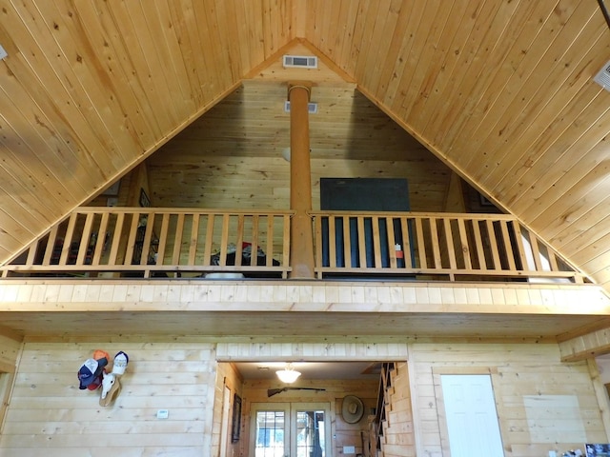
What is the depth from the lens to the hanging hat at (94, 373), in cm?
419.5
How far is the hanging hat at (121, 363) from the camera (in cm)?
429.7
